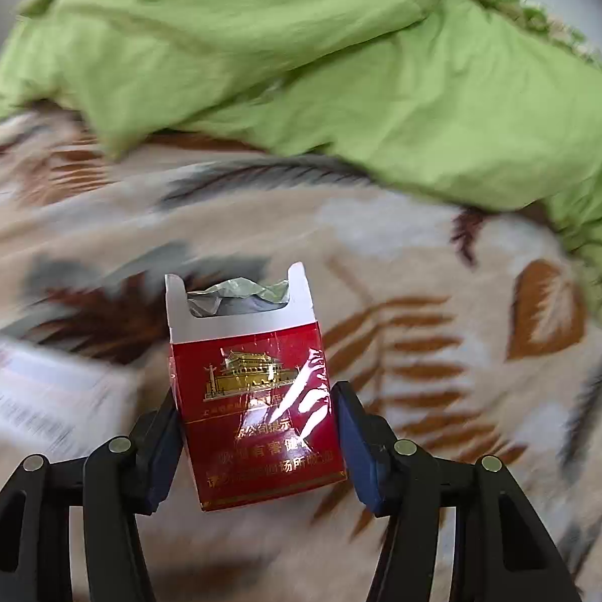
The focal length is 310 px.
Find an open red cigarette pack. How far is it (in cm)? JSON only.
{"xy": [255, 410], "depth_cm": 9.7}
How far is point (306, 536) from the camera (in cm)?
10.5
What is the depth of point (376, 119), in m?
0.222
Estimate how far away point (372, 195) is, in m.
0.235
